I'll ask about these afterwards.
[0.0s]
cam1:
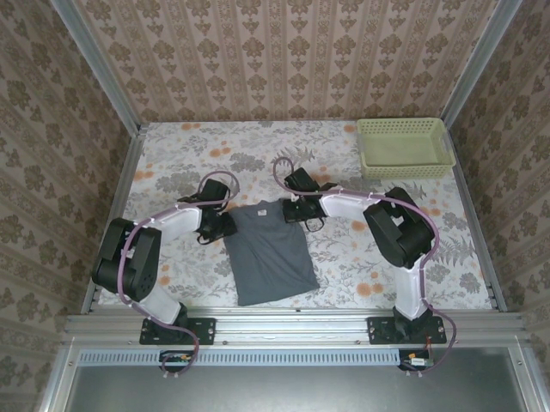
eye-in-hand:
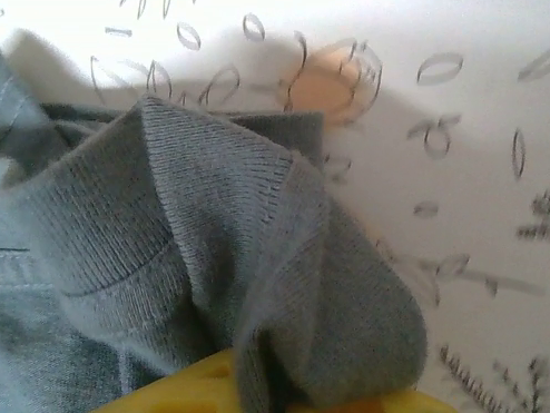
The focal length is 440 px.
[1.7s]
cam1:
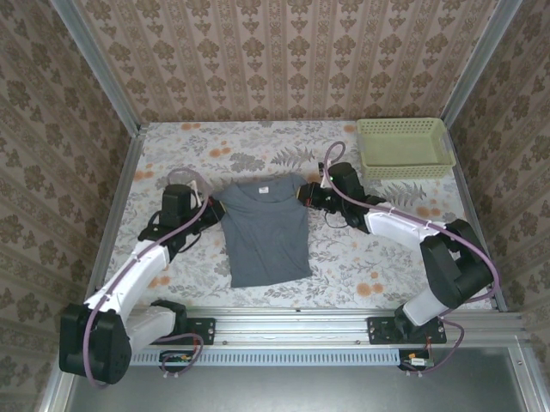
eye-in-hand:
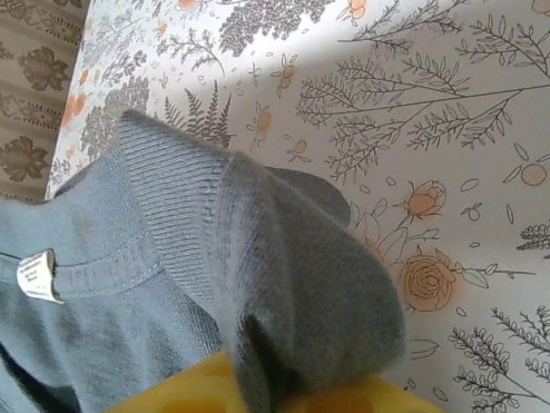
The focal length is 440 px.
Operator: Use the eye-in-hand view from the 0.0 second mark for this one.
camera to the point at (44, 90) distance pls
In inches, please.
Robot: 4.3
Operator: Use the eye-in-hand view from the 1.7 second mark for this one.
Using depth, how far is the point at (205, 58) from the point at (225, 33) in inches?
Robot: 1.1
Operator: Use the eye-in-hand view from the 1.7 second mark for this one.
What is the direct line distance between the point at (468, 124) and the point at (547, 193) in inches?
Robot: 1.9
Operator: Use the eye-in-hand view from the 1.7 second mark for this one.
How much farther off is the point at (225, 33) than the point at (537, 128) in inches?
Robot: 6.8
